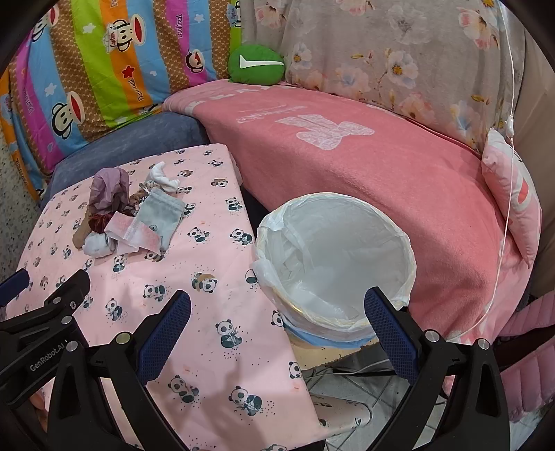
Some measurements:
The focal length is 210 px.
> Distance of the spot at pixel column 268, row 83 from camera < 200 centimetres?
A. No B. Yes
B
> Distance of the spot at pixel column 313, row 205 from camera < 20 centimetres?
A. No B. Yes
A
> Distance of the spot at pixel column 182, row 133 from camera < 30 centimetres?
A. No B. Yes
A
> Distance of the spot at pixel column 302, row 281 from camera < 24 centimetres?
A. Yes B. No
B
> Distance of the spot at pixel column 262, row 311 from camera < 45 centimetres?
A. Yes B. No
A
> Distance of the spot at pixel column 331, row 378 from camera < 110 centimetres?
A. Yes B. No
A
